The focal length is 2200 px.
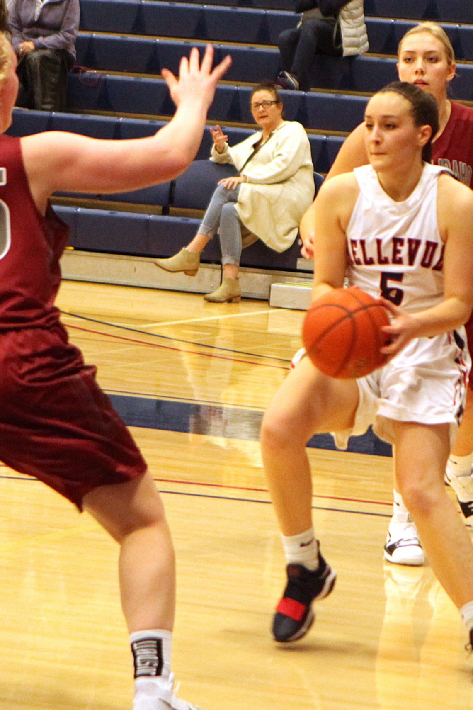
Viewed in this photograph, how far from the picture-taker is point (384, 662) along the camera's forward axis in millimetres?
4862

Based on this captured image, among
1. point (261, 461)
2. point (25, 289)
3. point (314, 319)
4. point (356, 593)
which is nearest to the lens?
point (25, 289)

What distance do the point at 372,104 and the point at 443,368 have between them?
63cm

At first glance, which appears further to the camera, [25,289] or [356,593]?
[356,593]

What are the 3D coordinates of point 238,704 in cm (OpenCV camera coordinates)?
(0, 69, 434)

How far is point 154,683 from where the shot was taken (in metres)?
3.92

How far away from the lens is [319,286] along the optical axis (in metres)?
5.17

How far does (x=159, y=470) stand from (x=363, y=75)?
10587 mm

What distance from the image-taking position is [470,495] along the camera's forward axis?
271 inches

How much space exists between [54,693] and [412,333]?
1.04m

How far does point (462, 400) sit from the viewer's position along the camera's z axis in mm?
5034

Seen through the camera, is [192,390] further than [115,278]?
No

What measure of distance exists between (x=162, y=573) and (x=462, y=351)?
1463 mm

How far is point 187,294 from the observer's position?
52.7 feet

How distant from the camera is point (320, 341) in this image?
4550 mm

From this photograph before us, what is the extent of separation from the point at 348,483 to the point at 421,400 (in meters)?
2.83

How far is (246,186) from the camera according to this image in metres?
15.5

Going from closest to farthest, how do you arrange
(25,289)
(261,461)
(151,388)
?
(25,289) → (261,461) → (151,388)

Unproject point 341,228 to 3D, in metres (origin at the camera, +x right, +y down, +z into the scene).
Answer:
(0.25, -0.30, 5.17)

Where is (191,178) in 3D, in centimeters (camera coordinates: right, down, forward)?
(-34, -134, 1667)

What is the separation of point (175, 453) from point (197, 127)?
14.1 feet

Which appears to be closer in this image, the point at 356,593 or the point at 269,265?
the point at 356,593

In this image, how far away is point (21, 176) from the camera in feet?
12.5
